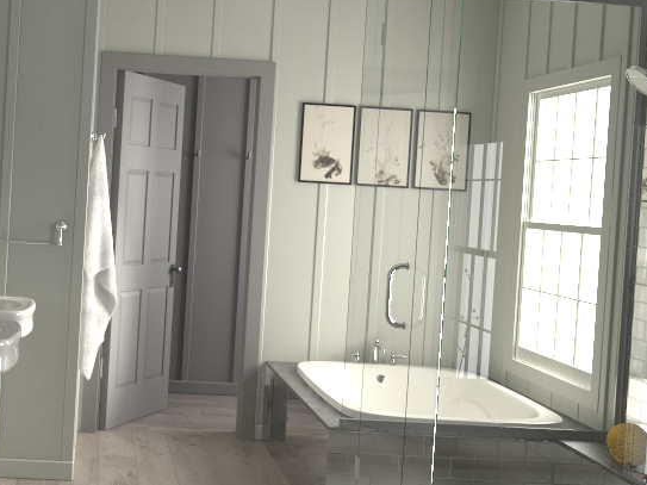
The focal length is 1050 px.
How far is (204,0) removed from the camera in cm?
600

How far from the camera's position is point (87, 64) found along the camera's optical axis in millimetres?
4887

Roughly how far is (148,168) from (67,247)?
58.8 inches

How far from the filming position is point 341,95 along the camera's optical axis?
6.20 meters

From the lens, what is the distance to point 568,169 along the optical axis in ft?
11.2

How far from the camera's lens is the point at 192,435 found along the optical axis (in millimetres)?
6148

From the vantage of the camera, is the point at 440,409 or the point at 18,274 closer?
the point at 440,409

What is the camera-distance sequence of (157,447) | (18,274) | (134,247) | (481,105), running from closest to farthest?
(481,105) → (18,274) → (157,447) → (134,247)

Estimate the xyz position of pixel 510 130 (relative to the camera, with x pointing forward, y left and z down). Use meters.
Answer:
(3.38, -0.57, -0.35)

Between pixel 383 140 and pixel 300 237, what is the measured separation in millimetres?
2121

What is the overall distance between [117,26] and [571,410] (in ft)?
11.7

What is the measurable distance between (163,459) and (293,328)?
1.14 meters

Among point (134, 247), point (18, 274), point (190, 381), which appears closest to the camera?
point (18, 274)

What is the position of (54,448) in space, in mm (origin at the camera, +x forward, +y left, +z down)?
(4955, 1286, 995)

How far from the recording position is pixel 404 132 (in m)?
3.86

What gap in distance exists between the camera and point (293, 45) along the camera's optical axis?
20.1ft

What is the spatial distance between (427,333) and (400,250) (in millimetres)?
425

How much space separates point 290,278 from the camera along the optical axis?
6192mm

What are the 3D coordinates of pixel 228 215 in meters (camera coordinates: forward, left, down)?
(7.41, 0.67, -0.19)

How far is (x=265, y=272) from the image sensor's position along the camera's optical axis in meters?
6.15

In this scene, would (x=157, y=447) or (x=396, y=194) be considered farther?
(x=157, y=447)

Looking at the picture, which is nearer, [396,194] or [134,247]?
[396,194]

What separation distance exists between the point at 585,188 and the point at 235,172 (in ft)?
13.9
